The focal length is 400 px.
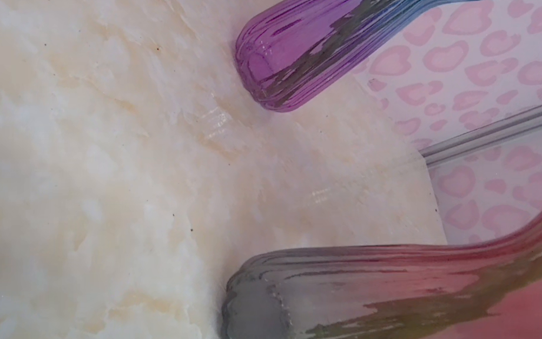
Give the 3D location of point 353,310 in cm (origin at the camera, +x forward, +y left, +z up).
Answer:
(24.8, -4.4, -7.6)

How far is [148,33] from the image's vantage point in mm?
326

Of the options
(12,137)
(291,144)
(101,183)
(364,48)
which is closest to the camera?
(12,137)

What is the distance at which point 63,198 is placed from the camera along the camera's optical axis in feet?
0.698

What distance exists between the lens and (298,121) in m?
0.514

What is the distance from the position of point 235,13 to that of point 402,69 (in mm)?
450

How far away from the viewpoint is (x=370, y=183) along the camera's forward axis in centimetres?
64.7

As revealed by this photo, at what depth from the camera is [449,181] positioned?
3.272ft

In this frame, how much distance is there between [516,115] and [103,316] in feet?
3.100

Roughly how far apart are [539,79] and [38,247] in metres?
0.929

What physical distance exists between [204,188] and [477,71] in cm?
69.6

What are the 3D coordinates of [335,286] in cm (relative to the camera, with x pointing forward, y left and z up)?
(25.9, -3.6, -6.6)

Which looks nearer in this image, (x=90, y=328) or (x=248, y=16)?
(x=90, y=328)

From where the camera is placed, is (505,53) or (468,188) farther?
(468,188)

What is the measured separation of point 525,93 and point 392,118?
0.233 meters

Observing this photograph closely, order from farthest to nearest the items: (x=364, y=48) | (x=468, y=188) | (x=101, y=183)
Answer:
1. (x=468, y=188)
2. (x=364, y=48)
3. (x=101, y=183)

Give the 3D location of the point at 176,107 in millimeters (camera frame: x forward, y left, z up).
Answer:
(326, 82, 50)

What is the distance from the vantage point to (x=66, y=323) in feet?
0.636

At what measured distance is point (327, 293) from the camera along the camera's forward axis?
0.258 m

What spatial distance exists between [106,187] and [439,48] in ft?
2.324

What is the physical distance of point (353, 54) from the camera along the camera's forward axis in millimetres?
411

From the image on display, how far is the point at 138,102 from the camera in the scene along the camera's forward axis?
289 mm

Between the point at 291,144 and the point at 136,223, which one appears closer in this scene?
the point at 136,223
